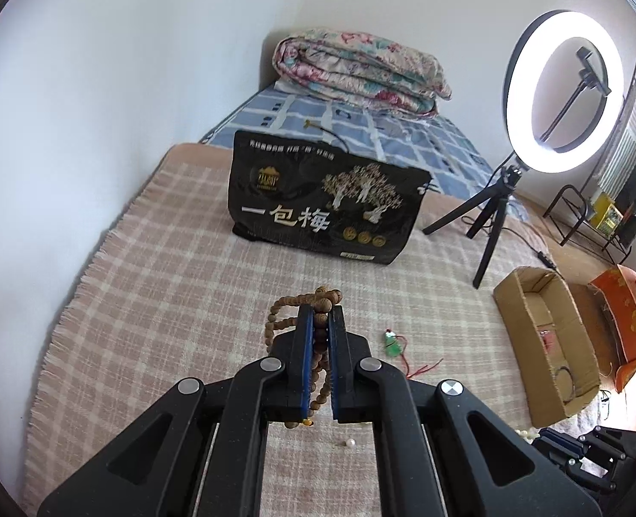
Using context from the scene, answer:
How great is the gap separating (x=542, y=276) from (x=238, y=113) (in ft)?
2.962

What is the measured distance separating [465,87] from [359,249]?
1.569 metres

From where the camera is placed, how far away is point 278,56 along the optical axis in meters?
0.769

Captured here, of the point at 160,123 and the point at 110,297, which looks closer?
the point at 110,297

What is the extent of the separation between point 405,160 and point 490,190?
1.259 feet

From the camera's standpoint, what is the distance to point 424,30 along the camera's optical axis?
0.957 meters

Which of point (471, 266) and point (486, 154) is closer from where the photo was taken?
point (471, 266)

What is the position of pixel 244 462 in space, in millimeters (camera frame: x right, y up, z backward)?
(-16, -44, -43)

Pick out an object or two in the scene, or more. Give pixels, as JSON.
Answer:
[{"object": "long brown wooden bead necklace", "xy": [323, 301]}]

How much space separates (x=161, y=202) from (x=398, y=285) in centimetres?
38.2

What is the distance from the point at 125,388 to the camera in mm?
189

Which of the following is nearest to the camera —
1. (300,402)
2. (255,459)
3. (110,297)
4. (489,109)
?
(255,459)

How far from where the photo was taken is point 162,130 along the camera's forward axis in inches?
15.29

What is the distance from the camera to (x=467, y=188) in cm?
65.9

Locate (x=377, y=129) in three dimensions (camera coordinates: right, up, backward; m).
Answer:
(0.202, 0.434, -0.798)

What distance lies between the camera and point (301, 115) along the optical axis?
2.477ft

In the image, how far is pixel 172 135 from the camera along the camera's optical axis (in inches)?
16.91

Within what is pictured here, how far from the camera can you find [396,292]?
1.133 ft
